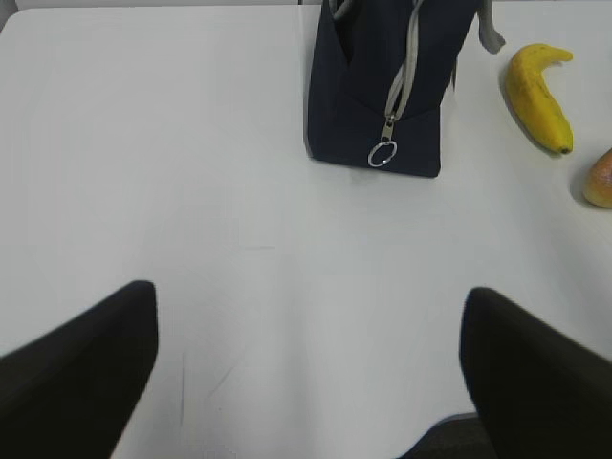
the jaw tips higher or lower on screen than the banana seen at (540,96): Lower
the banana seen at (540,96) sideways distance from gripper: Right: 22 cm
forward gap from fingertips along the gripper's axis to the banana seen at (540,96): 36 cm
